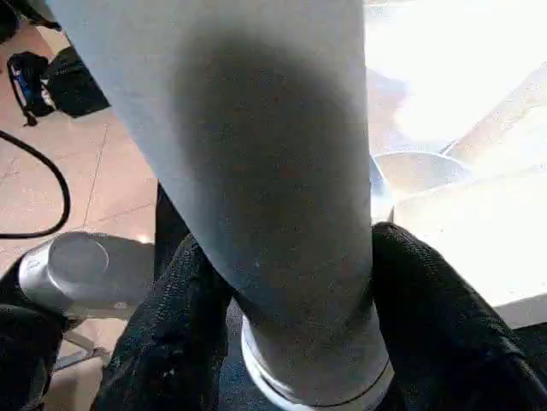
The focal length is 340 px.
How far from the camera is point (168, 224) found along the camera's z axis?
0.229m

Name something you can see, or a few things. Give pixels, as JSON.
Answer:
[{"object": "leg", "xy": [255, 154]}]
